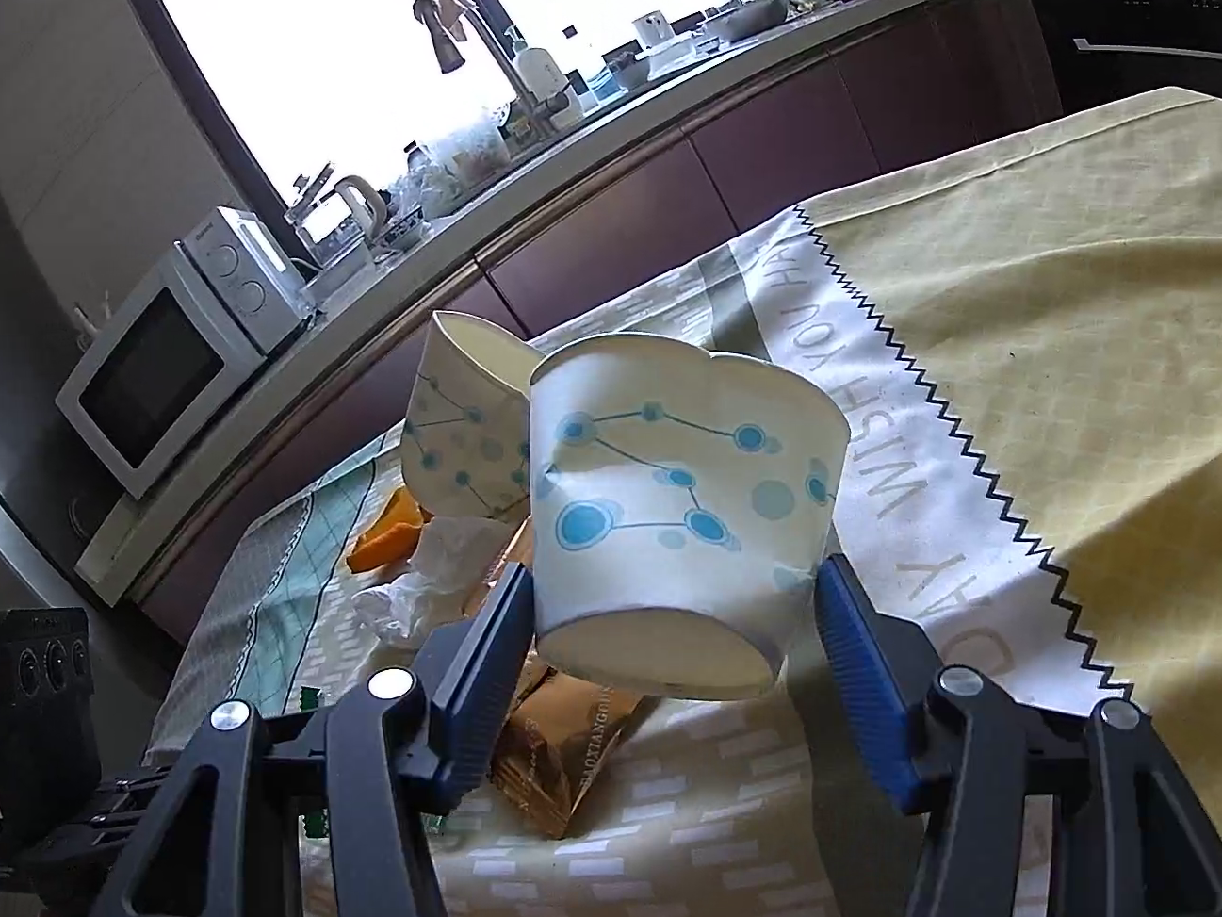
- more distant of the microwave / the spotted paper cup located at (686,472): The microwave.
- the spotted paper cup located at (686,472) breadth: 2.6 inches.
